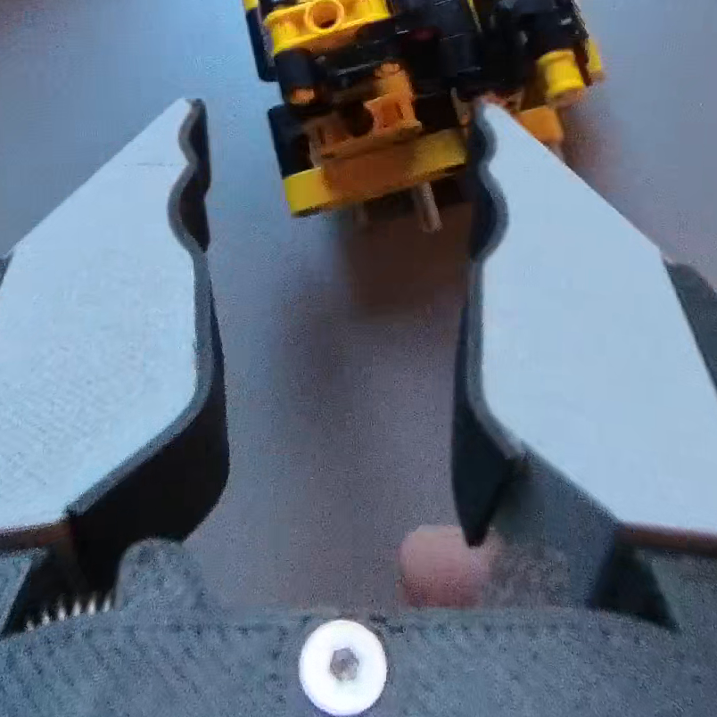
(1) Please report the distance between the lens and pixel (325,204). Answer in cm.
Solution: 15 cm
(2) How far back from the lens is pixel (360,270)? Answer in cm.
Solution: 17 cm
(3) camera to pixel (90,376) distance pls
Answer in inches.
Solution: 3 in
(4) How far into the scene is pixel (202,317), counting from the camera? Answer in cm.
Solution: 8 cm
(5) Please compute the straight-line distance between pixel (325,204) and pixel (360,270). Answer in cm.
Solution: 3 cm
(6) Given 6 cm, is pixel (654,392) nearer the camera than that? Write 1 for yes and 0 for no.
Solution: 0
